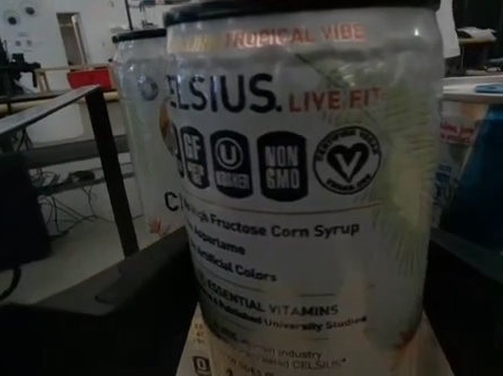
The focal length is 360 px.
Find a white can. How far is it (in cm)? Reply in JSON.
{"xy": [306, 198], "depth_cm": 6.4}
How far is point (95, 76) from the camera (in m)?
2.072
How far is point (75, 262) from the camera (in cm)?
184.3
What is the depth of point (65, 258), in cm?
189.6
